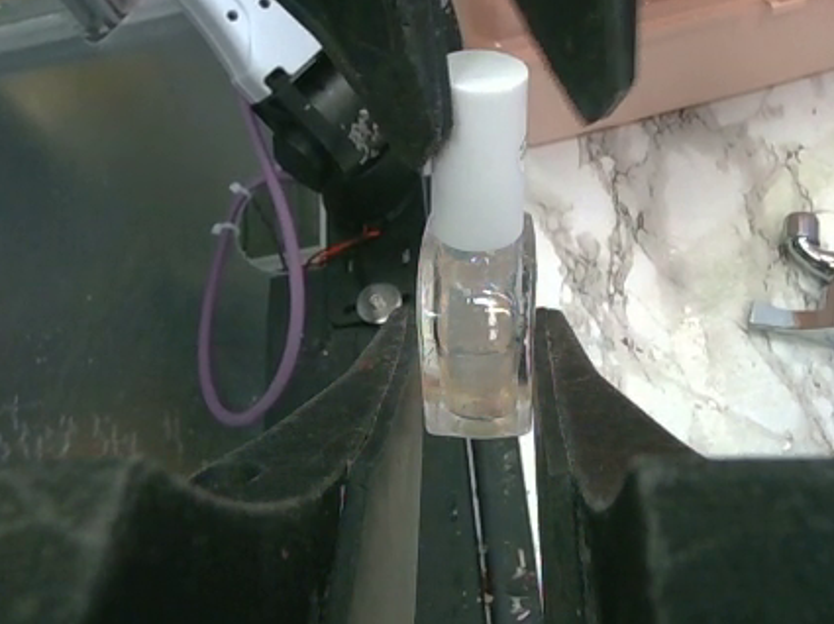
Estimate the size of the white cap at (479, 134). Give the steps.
True size ≈ 3.3 cm
Edges: (475, 250), (483, 50)
Apparent size = √((483 - 475)² + (250 - 50)²) = 200 px
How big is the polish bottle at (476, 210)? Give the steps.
True size ≈ 6.7 cm
Edges: (476, 52), (476, 438)
Apparent size = 438 - 52 = 386 px
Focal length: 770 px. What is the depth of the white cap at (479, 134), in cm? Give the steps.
Depth = focal length × true size / apparent size = 770 × 3.3 / 200 = 12.7 cm
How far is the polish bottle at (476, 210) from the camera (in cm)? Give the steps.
Depth = focal length × true size / apparent size = 770 × 6.7 / 386 = 13.4 cm
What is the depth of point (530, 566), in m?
0.415
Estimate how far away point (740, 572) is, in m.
0.034
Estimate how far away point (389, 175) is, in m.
0.505
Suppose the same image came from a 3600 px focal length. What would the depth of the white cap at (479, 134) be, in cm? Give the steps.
Depth = focal length × true size / apparent size = 3600 × 3.3 / 200 = 59.4 cm
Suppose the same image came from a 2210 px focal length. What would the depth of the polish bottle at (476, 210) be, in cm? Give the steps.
Depth = focal length × true size / apparent size = 2210 × 6.7 / 386 = 38.4 cm
